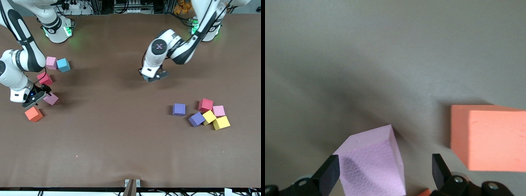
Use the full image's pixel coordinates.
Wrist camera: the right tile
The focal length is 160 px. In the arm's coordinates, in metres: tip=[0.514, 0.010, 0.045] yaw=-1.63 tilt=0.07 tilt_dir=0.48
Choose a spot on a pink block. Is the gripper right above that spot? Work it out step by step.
Pink block: pixel (373, 165)
Going straight down, the gripper lands at: (386, 156)
Error right in the picture ≈ -0.010 m
Error up in the picture ≈ 0.000 m
Picture right, in the arm's axes = (cos(yaw), sin(yaw)) = (cos(-1.63), sin(-1.63)) = (-0.059, -0.998)
Picture up, in the arm's axes = (-sin(yaw), cos(yaw)) = (0.998, -0.059)
Move = error right * picture right + error up * picture up = -0.010 * (-0.059, -0.998) + 0.000 * (0.998, -0.059) = (0.001, 0.010) m
Goal = tip + move = (0.514, 0.010) + (0.001, 0.010) = (0.515, 0.020) m
Length of the move = sqrt(0.001^2 + 0.010^2) = 0.010 m
Lined up (within 0.02 m)? 0.010 < 0.02, so yes
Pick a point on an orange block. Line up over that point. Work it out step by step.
Orange block: pixel (489, 136)
Going straight down, the gripper lands at: (386, 156)
Error right in the picture ≈ 0.100 m
Error up in the picture ≈ 0.024 m
Picture right, in the arm's axes = (cos(yaw), sin(yaw)) = (cos(-1.63), sin(-1.63)) = (-0.059, -0.998)
Picture up, in the arm's axes = (-sin(yaw), cos(yaw)) = (0.998, -0.059)
Move = error right * picture right + error up * picture up = 0.100 * (-0.059, -0.998) + 0.024 * (0.998, -0.059) = (0.018, -0.101) m
Goal = tip + move = (0.514, 0.010) + (0.018, -0.101) = (0.532, -0.091) m
Length of the move = sqrt(0.018^2 + (-0.101)^2) = 0.103 m
Lined up before the move (within 0.02 m)? 0.103 >= 0.02, so no
